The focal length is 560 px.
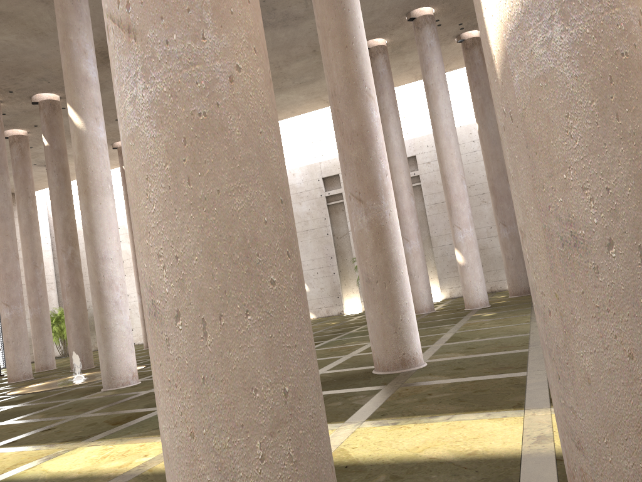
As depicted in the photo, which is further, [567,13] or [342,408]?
[342,408]

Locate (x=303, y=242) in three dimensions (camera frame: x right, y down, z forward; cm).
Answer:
(-97, 8, 3011)

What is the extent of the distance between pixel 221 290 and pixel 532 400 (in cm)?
436

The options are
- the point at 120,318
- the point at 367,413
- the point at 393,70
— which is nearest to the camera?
the point at 367,413

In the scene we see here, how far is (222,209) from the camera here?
2440 millimetres

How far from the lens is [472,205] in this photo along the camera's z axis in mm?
26965

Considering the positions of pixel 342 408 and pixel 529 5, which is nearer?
pixel 529 5

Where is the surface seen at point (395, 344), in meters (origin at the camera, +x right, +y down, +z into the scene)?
(1.17, 1.61, 8.66)

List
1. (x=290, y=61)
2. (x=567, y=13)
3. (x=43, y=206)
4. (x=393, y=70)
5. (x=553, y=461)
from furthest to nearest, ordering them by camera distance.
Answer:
(x=43, y=206)
(x=393, y=70)
(x=290, y=61)
(x=553, y=461)
(x=567, y=13)

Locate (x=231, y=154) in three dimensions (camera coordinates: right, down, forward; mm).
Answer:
(-400, -389, 2491)

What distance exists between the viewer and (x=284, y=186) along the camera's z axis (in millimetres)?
2713

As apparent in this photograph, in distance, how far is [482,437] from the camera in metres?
4.70

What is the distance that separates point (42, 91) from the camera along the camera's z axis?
20911mm

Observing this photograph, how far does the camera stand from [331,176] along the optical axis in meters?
29.8

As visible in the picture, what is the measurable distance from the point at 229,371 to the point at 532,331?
957 centimetres

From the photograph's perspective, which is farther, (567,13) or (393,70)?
(393,70)

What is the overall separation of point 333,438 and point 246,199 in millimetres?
3668

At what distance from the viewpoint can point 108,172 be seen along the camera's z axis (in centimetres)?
1337

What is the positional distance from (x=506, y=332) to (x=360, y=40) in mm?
6382

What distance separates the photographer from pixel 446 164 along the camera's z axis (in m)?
19.0

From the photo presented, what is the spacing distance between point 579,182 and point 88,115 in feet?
42.3

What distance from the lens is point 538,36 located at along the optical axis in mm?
2703

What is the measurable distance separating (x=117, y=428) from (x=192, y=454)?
6147mm
